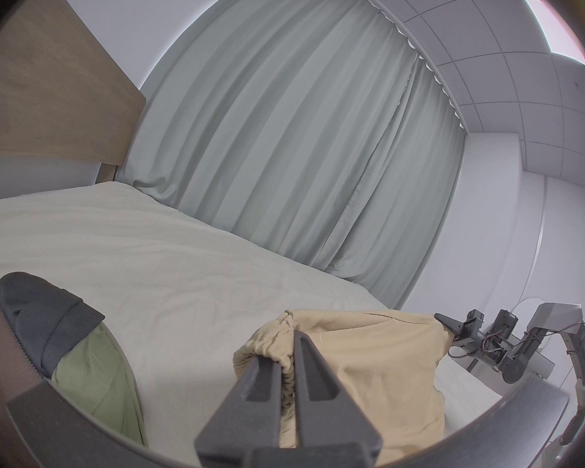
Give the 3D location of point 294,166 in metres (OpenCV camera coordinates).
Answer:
(0.016, -0.417, 1.048)

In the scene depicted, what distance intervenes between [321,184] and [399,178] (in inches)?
29.37

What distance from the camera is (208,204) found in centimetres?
94.5

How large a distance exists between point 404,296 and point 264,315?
2.034 metres

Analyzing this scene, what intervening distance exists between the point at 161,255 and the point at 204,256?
0.510 feet

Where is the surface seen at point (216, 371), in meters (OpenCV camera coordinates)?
(-0.103, 0.188, 0.186)

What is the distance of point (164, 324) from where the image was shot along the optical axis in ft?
0.682

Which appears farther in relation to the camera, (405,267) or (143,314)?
(405,267)

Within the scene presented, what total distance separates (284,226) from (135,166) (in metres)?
0.930

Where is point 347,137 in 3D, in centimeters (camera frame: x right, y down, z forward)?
(39.0, -67.7, 112.8)

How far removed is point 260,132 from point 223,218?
0.538 m

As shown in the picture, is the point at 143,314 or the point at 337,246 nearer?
the point at 143,314

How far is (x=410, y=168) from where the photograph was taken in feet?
4.446

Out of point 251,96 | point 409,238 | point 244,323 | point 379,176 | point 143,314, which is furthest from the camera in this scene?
point 409,238

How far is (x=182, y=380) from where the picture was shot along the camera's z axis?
0.147m

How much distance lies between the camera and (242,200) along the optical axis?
1.007 meters

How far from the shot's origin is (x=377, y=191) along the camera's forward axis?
130.5 cm

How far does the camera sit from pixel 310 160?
1.085 m

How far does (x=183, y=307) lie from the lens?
0.268 meters

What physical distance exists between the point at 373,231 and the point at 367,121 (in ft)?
2.805

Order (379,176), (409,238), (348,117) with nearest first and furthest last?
1. (348,117)
2. (379,176)
3. (409,238)

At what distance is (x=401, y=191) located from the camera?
1394 mm

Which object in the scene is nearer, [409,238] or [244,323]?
[244,323]
